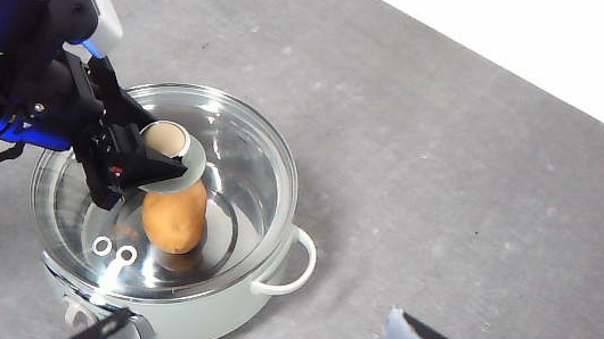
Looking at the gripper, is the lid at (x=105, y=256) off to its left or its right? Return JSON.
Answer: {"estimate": "left"}
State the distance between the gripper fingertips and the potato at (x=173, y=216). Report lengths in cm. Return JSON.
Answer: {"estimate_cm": 36.8}
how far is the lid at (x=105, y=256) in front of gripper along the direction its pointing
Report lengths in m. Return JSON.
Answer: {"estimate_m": 0.307}
